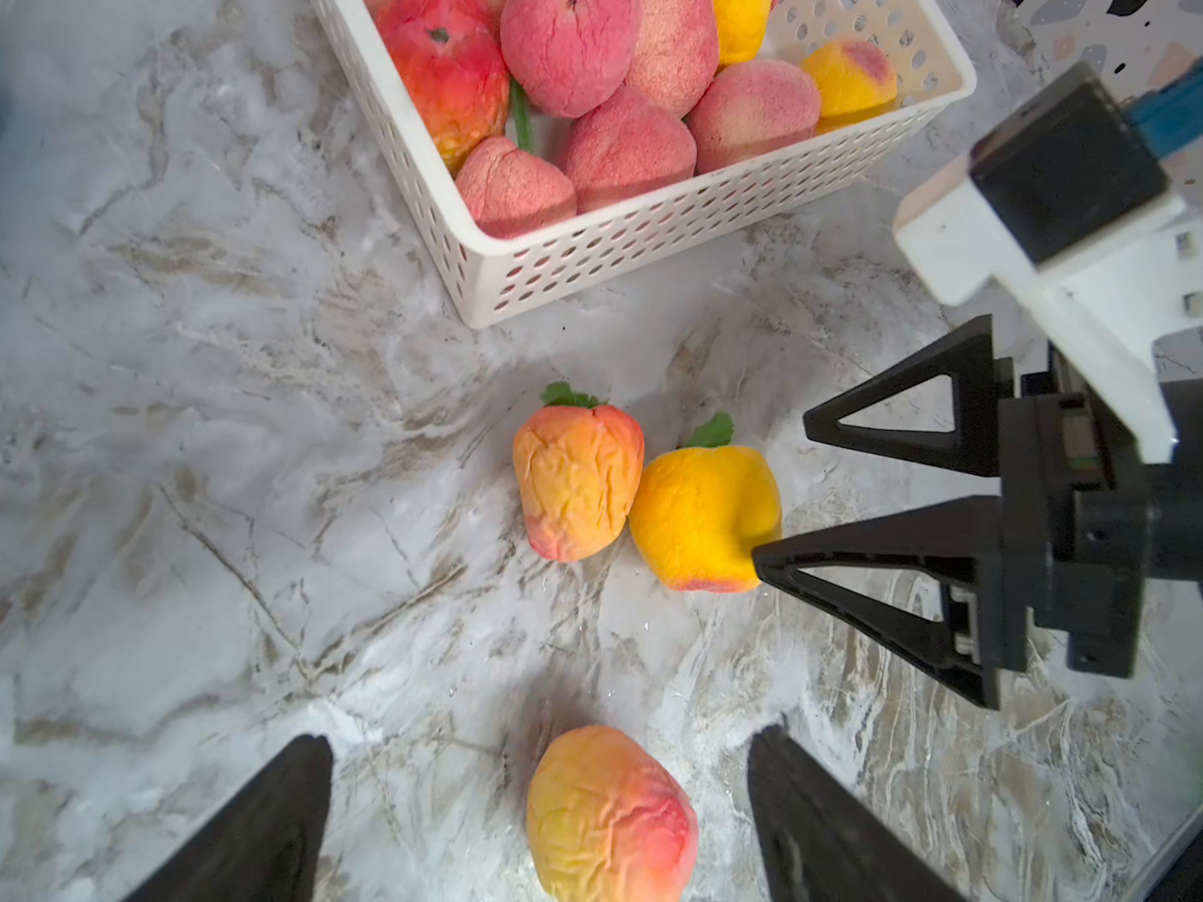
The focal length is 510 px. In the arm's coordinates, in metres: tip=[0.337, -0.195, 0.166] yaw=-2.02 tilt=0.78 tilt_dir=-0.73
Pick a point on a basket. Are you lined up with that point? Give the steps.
Basket: pixel (501, 276)
Where the gripper would land, going straight down: (455, 674)
Offset right in the picture: about 0.006 m
Offset up in the picture: about 0.160 m
Picture right, in the arm's axes = (cos(yaw), sin(yaw)) = (cos(-2.02), sin(-2.02)) = (-0.434, -0.901)
Picture up, in the arm's axes = (-sin(yaw), cos(yaw)) = (0.901, -0.434)
Move = offset right * picture right + offset up * picture up = 0.006 * (-0.434, -0.901) + 0.160 * (0.901, -0.434) = (0.142, -0.075) m
Target = tip + move = (0.337, -0.195) + (0.142, -0.075) = (0.479, -0.270) m
Distance to move = sqrt(0.142^2 + (-0.075)^2) = 0.161 m
Lined up (within 0.02 m)? 0.161 >= 0.02, so no
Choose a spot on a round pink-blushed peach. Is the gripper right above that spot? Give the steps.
Round pink-blushed peach: pixel (756, 110)
Where the gripper would land, going straight down: (455, 674)
Offset right in the picture: about 0.140 m
Offset up in the picture: about 0.269 m
Picture right, in the arm's axes = (cos(yaw), sin(yaw)) = (cos(-2.02), sin(-2.02)) = (-0.434, -0.901)
Picture up, in the arm's axes = (-sin(yaw), cos(yaw)) = (0.901, -0.434)
Move = offset right * picture right + offset up * picture up = 0.140 * (-0.434, -0.901) + 0.269 * (0.901, -0.434) = (0.182, -0.243) m
Target = tip + move = (0.337, -0.195) + (0.182, -0.243) = (0.519, -0.438) m
Distance to move = sqrt(0.182^2 + (-0.243)^2) = 0.304 m
Lined up (within 0.02 m)? 0.304 >= 0.02, so no
